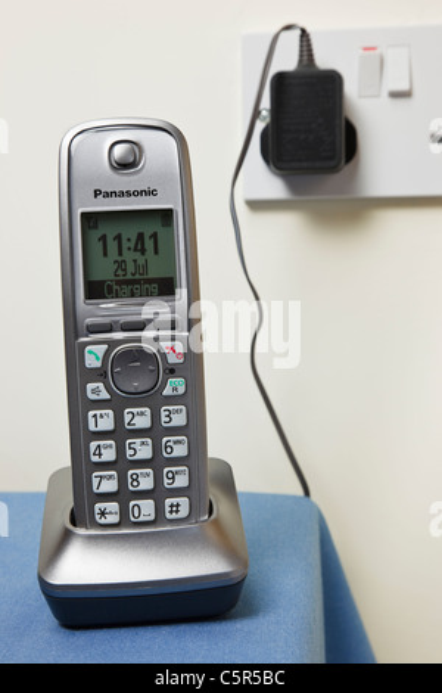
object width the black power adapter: 3.4 cm
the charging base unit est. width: 7.5 cm
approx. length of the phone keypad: 6.7 cm
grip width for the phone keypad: 3.7 cm
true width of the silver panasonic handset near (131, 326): 4.7 cm
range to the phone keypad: 43.5 cm
